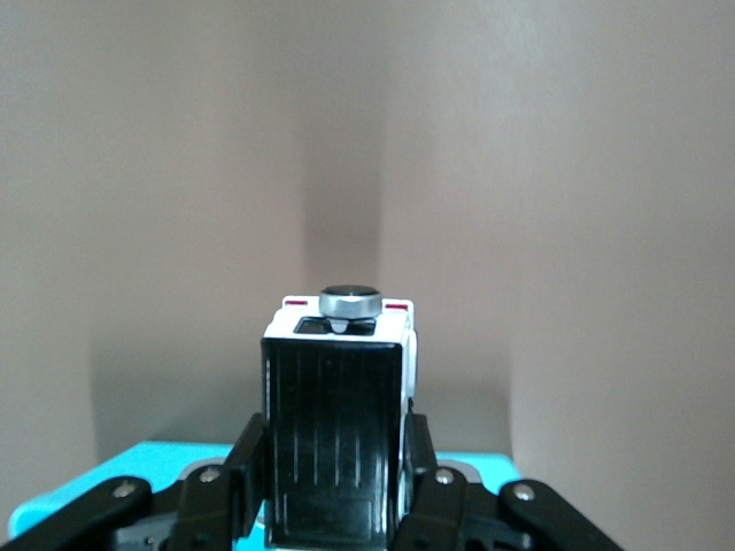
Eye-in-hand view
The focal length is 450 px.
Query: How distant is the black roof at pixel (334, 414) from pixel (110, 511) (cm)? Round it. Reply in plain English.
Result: The actual distance between pixel (110, 511) and the black roof at pixel (334, 414) is close to 6 centimeters.
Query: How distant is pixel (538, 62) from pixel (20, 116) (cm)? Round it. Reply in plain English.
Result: The actual distance between pixel (20, 116) and pixel (538, 62) is close to 39 centimeters.
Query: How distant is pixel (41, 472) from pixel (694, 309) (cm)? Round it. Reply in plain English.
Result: The actual distance between pixel (694, 309) and pixel (41, 472) is close to 53 centimeters.
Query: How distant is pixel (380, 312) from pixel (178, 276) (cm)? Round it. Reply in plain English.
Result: The actual distance between pixel (178, 276) and pixel (380, 312) is close to 24 centimeters.
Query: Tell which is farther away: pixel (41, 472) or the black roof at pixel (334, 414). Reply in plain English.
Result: Between pixel (41, 472) and the black roof at pixel (334, 414), the more distant from the lens is pixel (41, 472).
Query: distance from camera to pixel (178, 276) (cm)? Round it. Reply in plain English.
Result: In camera coordinates, pixel (178, 276) has a depth of 34 centimeters.
